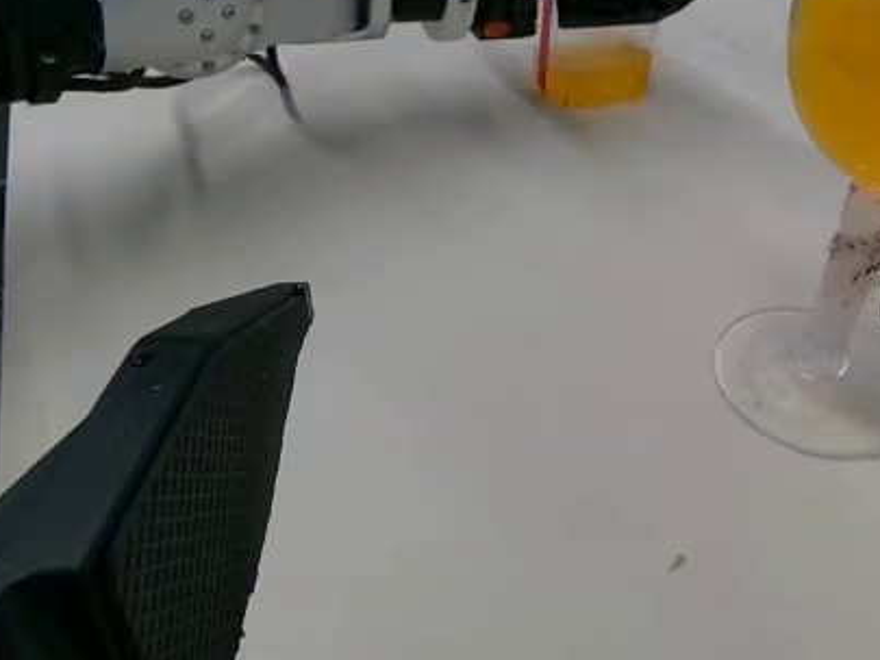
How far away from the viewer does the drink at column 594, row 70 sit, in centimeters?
41.3 cm
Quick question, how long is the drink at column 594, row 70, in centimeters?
5.6 cm
